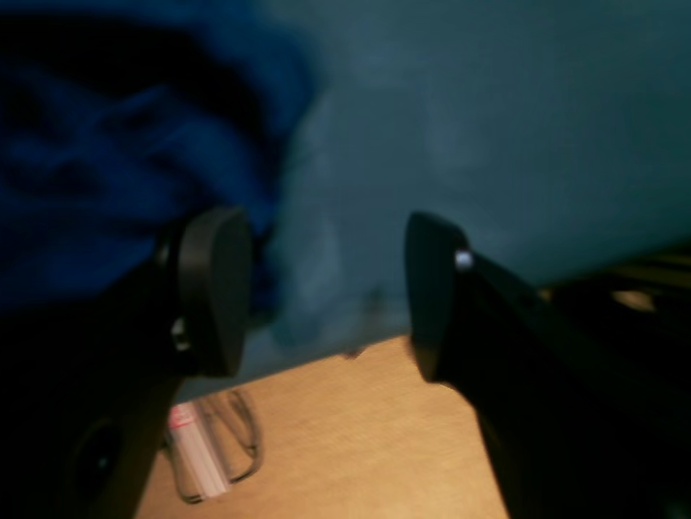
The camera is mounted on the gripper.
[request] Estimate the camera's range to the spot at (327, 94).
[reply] It's roughly 13.3 centimetres from the lens.
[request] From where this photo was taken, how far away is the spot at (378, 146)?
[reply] Approximately 13.6 centimetres.
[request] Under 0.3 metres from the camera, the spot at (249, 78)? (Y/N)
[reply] Y
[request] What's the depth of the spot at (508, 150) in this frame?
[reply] Depth: 14.0 centimetres.
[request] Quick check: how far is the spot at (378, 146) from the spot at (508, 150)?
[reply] Best guess: 4.5 centimetres.
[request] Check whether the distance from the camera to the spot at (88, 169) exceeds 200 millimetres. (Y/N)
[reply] N
